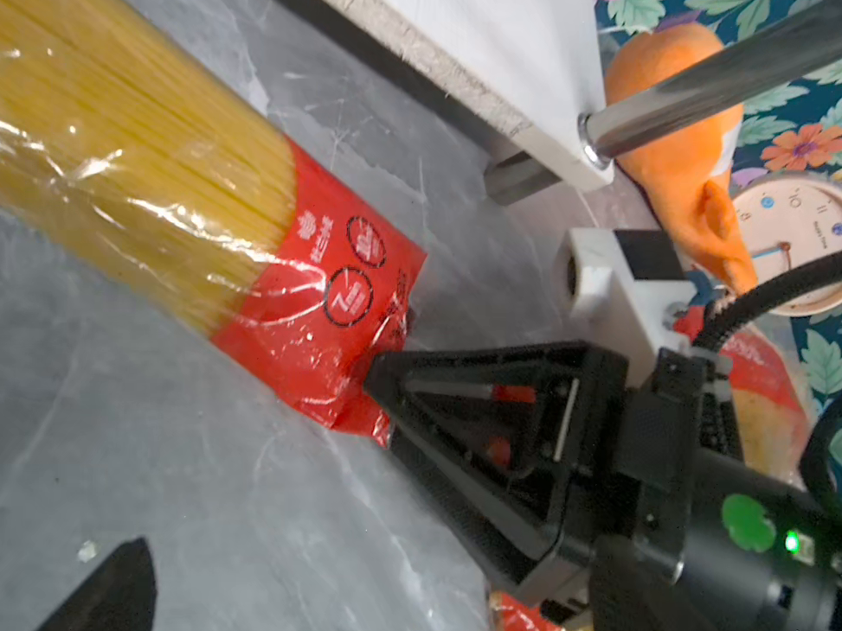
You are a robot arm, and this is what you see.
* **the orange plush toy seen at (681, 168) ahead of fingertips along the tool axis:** 0.36 m
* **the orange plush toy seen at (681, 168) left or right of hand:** right
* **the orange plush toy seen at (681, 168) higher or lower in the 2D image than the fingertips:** higher
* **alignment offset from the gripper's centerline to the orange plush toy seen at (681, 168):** 0.24 m right; 0.06 m down
